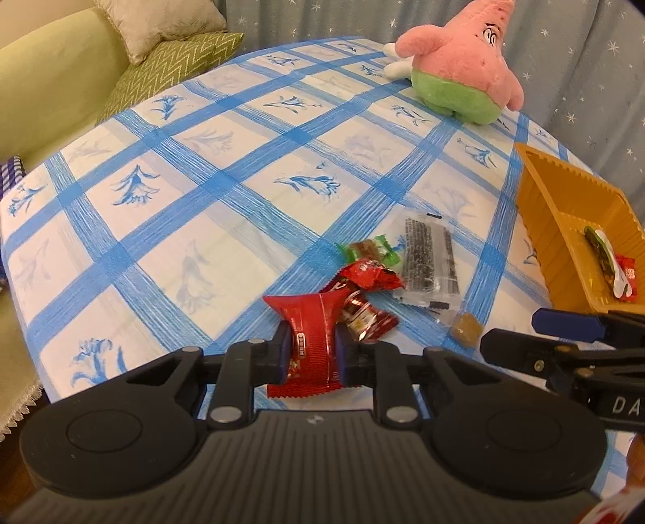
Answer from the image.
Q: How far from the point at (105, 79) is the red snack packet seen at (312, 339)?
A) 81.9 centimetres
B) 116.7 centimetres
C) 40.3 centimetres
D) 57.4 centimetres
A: B)
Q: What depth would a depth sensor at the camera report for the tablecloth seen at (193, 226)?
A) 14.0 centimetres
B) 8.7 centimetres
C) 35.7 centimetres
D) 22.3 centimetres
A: D)
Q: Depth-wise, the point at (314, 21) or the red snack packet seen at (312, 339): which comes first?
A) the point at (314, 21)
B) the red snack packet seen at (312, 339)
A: B)
